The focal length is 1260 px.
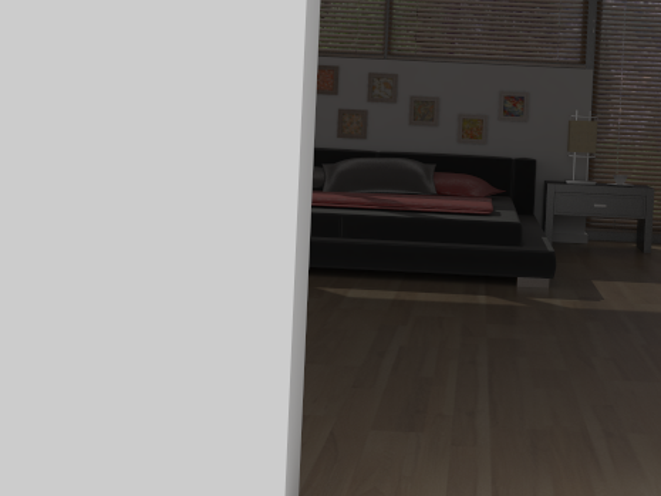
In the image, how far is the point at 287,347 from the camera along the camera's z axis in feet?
8.02

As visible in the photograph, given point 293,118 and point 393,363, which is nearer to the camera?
point 293,118

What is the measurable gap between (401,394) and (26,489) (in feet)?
4.83

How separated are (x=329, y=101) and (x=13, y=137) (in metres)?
6.30

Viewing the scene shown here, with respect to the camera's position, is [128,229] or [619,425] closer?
[128,229]

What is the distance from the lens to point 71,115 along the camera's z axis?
2.45 m

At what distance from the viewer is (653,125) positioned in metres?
8.71

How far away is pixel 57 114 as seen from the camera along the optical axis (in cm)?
245

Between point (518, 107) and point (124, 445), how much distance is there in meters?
6.41

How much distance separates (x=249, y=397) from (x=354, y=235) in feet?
13.1

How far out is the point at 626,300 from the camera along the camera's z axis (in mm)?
5883

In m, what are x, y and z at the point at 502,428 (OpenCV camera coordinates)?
(0.46, 0.48, 3.40)

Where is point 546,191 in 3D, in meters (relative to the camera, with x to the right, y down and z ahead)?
(1.42, -0.37, 8.19)

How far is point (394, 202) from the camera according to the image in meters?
6.78

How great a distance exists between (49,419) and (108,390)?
0.42 feet

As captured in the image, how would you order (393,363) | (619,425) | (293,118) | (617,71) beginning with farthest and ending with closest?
(617,71), (393,363), (619,425), (293,118)

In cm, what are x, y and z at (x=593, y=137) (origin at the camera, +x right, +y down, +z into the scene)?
(174, -73, 821)

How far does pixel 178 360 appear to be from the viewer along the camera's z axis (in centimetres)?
247

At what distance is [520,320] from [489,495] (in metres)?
2.45

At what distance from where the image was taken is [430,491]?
2826 mm

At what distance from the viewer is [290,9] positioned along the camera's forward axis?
2.38 metres

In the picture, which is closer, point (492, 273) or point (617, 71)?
point (492, 273)

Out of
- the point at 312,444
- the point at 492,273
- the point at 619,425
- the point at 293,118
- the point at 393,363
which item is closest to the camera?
the point at 293,118
